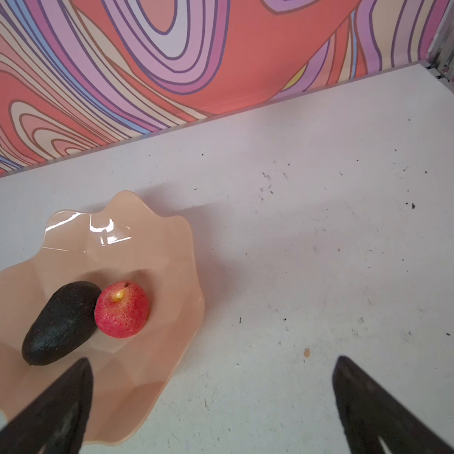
Q: From the gripper's fingertips, which is farther away: the avocado or the fruit bowl at (113, 244)?
(A) the fruit bowl
(B) the avocado
A: (A)
Q: Without moving the small red fruit at (123, 306), would the gripper need to be moved left to get in line with it?
(A) No
(B) Yes
A: (B)
Q: Moving 88 mm along the pointing direction, do the gripper's fingertips undershoot the small red fruit at (123, 306)?
(A) Yes
(B) No
A: (A)
